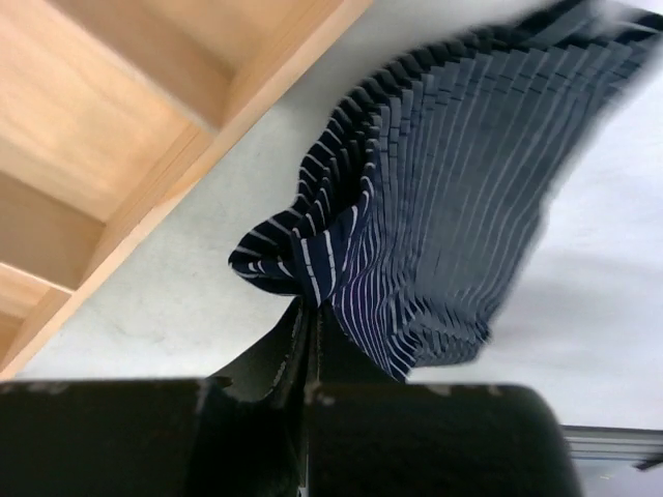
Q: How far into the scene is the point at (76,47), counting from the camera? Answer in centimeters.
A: approx. 15.6 centimeters
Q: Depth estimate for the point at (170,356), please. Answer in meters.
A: approx. 0.317 meters
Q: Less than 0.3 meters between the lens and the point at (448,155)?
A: yes
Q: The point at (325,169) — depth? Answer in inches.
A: approx. 6.7 inches
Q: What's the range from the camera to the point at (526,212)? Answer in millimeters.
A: approx. 245 millimeters
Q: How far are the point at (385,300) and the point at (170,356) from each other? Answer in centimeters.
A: approx. 18.1 centimeters
